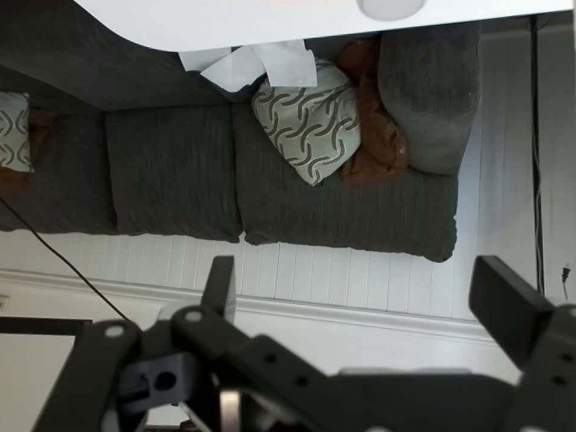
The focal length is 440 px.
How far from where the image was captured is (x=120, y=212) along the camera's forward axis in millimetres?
1918

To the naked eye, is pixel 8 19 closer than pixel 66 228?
Yes

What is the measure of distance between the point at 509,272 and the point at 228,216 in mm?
1650

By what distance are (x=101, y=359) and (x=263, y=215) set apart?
5.218 ft

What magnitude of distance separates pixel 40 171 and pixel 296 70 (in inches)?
51.05

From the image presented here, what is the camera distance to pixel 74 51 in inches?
49.40

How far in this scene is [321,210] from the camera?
160.3 cm

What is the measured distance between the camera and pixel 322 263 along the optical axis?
6.137ft

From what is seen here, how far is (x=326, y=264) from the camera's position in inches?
73.41

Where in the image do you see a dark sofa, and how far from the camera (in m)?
[168,174], 1.762 m

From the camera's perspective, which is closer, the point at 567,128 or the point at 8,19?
the point at 8,19

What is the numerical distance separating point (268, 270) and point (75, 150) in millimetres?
987

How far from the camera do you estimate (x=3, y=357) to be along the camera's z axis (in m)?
2.411

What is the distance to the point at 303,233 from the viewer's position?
5.479 feet

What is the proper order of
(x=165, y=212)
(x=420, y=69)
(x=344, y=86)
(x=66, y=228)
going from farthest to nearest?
(x=66, y=228), (x=165, y=212), (x=344, y=86), (x=420, y=69)

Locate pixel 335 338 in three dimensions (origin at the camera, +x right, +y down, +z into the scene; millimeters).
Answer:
(195, 505, 1810)

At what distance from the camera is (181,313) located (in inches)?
4.43

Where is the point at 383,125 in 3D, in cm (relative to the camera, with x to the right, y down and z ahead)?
(29.2, -27.7, 136.1)
